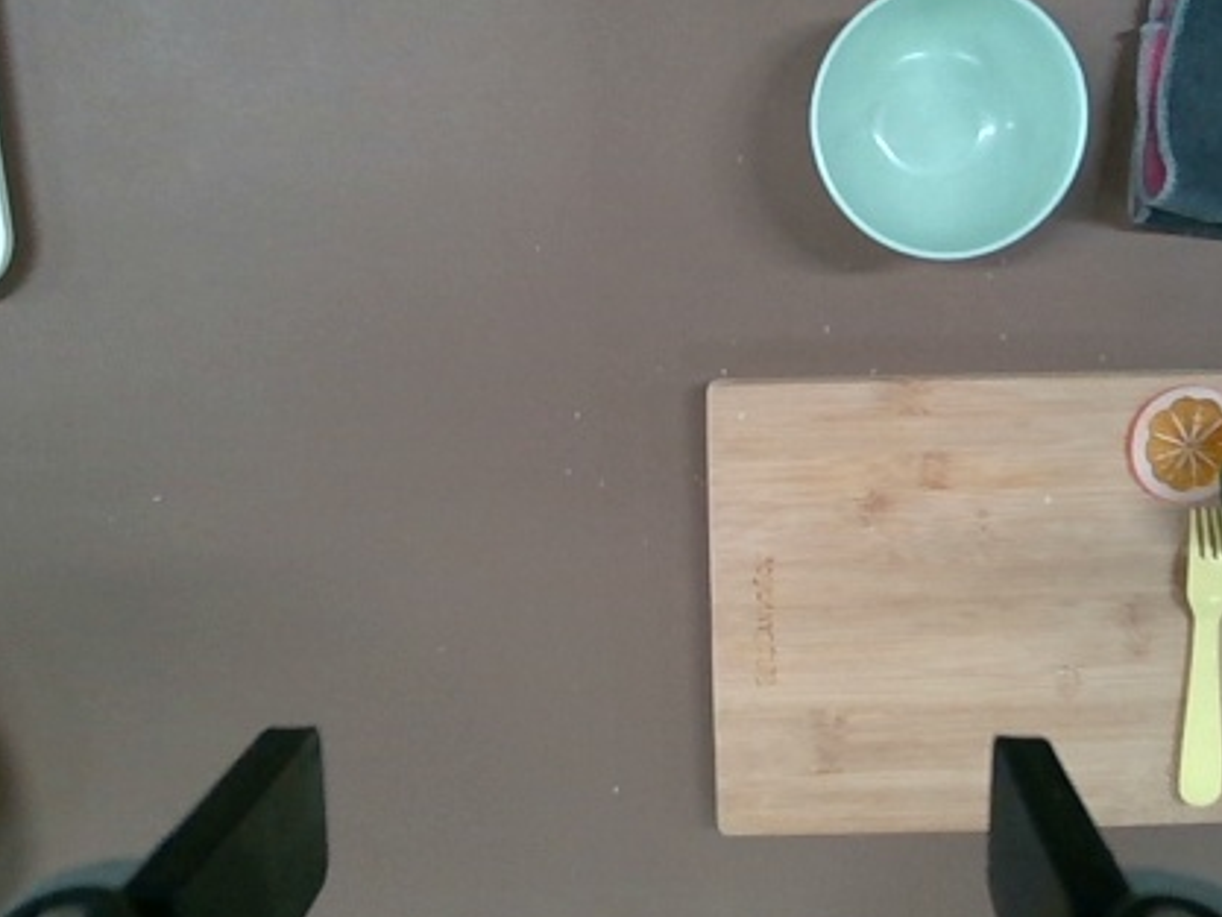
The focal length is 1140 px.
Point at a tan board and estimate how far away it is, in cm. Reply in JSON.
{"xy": [948, 566], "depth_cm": 55.9}
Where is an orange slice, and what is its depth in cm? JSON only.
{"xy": [1182, 440], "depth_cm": 54.5}
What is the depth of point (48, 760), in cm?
59.0
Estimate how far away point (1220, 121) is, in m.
0.517
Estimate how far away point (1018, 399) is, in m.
0.546
